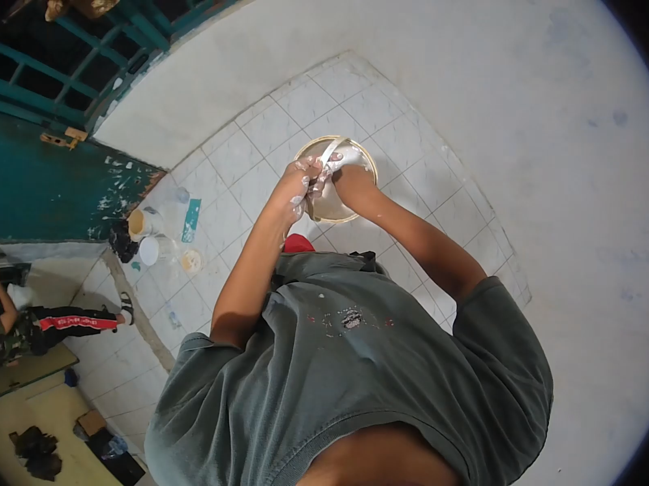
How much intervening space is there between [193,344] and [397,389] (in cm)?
23.4

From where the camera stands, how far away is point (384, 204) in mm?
388

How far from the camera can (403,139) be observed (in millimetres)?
1389

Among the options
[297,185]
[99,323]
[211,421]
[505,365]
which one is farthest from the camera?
[99,323]

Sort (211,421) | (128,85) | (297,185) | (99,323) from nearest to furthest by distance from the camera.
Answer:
(211,421) → (297,185) → (128,85) → (99,323)

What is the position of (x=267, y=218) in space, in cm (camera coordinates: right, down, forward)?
(-8.2, -3.6, 35.3)

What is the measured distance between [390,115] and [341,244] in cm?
88.3

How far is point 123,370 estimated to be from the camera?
5.223 ft

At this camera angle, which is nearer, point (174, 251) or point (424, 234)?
point (424, 234)

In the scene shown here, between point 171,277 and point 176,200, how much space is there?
0.548 m

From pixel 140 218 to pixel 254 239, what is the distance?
1559 mm

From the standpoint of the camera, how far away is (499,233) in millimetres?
1350

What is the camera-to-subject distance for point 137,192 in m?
1.420

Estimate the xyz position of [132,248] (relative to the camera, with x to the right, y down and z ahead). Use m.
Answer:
(-1.505, 0.032, 1.543)

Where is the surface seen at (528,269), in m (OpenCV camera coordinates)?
(1.404, 0.171, 1.284)

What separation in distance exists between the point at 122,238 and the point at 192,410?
1.962m

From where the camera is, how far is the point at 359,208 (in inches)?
16.05

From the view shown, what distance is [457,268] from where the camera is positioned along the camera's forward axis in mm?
337

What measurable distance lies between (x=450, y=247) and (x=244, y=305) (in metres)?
0.323

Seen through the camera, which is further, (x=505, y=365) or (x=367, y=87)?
(x=367, y=87)

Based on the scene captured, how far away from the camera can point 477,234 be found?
54.51 inches

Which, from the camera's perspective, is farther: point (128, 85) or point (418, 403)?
point (128, 85)

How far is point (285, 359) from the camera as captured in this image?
0.699ft
